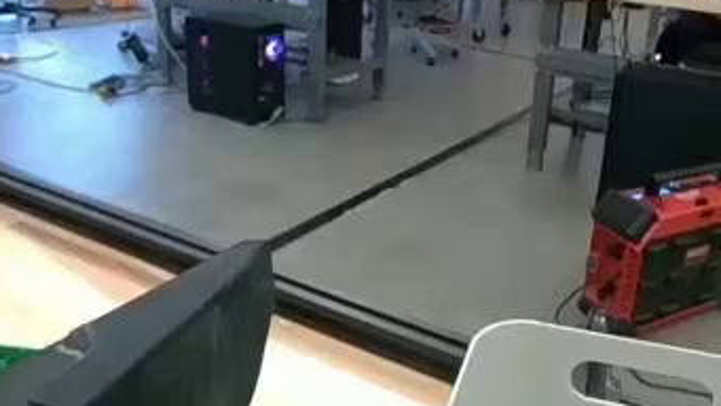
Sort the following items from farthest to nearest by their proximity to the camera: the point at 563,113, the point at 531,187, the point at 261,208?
the point at 563,113
the point at 531,187
the point at 261,208

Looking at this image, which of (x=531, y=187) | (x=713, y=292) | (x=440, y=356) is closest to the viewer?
(x=440, y=356)

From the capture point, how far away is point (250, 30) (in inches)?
130.93

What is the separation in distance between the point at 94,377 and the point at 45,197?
21.15 inches

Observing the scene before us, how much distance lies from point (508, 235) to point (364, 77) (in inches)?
73.43

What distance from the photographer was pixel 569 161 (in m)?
3.117

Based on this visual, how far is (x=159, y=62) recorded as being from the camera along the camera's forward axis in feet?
13.828

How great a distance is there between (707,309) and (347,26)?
93.78 inches

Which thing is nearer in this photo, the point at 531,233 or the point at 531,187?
the point at 531,233

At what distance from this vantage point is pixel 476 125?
3.548 metres

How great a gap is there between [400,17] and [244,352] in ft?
16.716

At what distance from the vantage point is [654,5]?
7.816 ft

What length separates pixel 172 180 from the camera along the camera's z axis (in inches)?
111.59

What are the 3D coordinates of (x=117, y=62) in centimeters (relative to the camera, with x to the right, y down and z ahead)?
(-148.0, -87.5, 440.8)

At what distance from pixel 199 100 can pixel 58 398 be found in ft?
12.151

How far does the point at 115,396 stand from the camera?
67 millimetres

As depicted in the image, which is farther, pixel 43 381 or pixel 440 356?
pixel 440 356

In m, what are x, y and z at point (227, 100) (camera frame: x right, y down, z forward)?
(-0.653, -0.519, 3.533)

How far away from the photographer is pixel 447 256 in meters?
2.279

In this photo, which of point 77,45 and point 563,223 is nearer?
point 563,223

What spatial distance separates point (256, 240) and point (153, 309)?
7.626ft

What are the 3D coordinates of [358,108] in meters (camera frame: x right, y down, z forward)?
(-0.001, -0.516, 3.767)

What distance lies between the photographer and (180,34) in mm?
3925
